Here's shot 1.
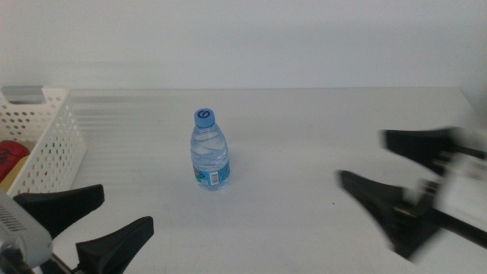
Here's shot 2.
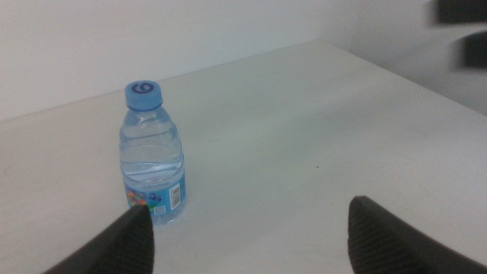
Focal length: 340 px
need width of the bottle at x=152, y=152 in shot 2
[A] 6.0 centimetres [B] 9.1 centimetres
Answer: A
